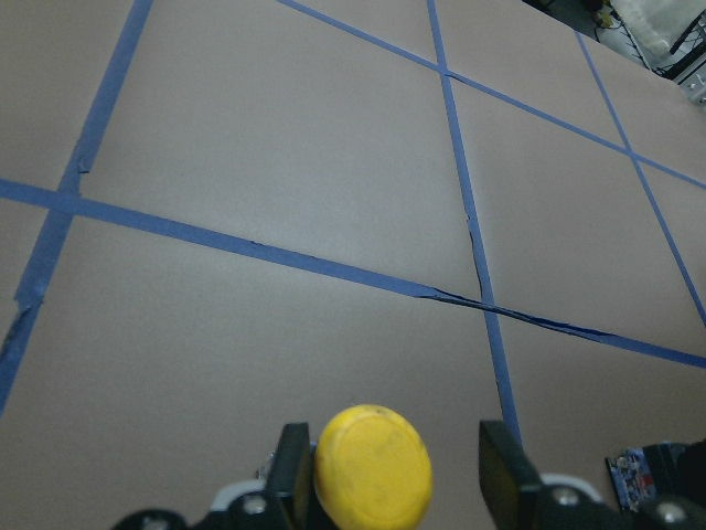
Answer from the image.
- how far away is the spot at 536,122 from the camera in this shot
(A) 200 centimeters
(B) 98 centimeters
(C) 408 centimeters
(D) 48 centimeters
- D
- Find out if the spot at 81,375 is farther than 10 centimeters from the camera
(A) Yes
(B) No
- A
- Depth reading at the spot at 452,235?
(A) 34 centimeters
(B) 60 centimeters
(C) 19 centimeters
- A
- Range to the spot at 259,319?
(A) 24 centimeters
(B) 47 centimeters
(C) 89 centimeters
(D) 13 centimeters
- A
